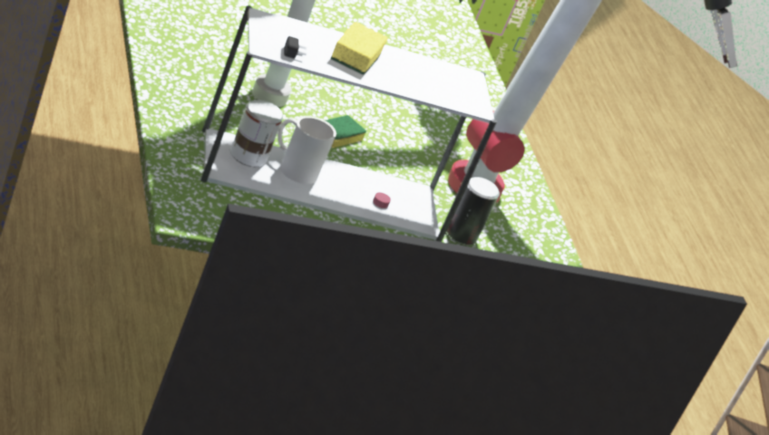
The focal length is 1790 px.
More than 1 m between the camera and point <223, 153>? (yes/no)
yes
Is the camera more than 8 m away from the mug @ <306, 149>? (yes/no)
no
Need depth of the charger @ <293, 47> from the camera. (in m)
~3.21 m
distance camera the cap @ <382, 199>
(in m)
~3.46 m
